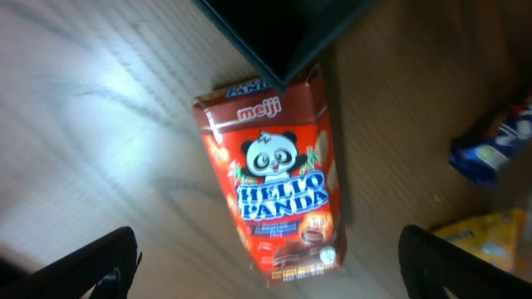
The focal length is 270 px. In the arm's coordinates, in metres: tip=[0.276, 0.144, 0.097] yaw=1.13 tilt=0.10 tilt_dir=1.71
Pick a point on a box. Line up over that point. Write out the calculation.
Box: pixel (278, 179)
Going straight down, the gripper lands at: (254, 166)
Error right in the picture ≈ 0.015 m
Error up in the picture ≈ -0.010 m
Picture right, in the arm's axes = (cos(yaw), sin(yaw)) = (cos(1.13), sin(1.13)) = (0.427, 0.904)
Picture up, in the arm's axes = (-sin(yaw), cos(yaw)) = (-0.904, 0.427)
Move = error right × picture right + error up × picture up = 0.015 × (0.427, 0.904) + (-0.010) × (-0.904, 0.427) = (0.015, 0.009) m
New position = tip + move = (0.276, 0.144) + (0.015, 0.009) = (0.291, 0.153) m
Length of the move = √(0.015² + 0.009²) = 0.017 m
Lined up to begin with (within 0.02 m)? 0.017 < 0.02, so yes
